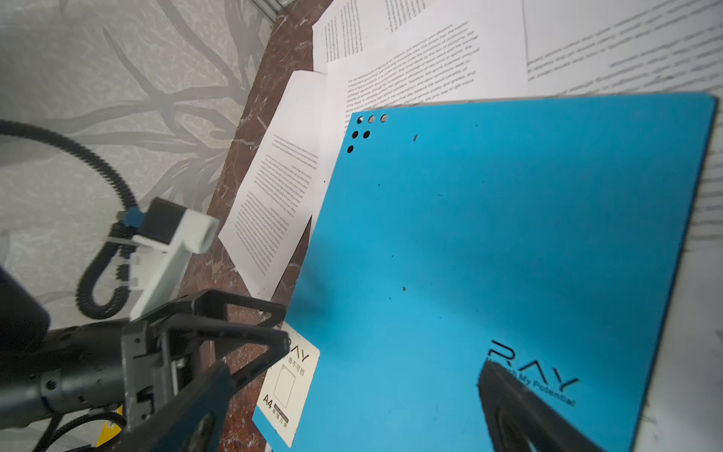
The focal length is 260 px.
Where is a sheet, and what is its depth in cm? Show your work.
Location: (267, 222)
Opposite edges: (240, 275), (321, 101)
Size in the image = sqrt((321 - 240)^2 + (275 - 101)^2) = 192 px
Physical size ≈ 25.7 cm
Depth = focal length * physical size / size in the image = 260 * 25.7 / 192 = 34.8 cm
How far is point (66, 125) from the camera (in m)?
0.429
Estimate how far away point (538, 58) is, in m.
0.182
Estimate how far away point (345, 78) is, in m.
0.321
